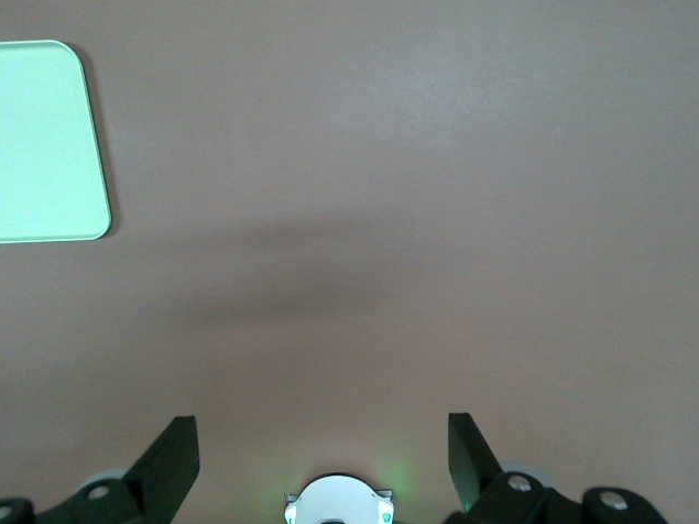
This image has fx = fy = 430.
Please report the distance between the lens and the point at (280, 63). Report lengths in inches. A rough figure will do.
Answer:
22 inches
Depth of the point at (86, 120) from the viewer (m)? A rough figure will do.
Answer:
0.58 meters
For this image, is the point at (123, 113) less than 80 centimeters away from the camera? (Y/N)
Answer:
Y
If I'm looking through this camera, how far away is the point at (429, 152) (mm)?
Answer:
576 millimeters
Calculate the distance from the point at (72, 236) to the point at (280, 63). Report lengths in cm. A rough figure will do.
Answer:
40 centimeters
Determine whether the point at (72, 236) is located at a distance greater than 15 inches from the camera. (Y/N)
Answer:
Y
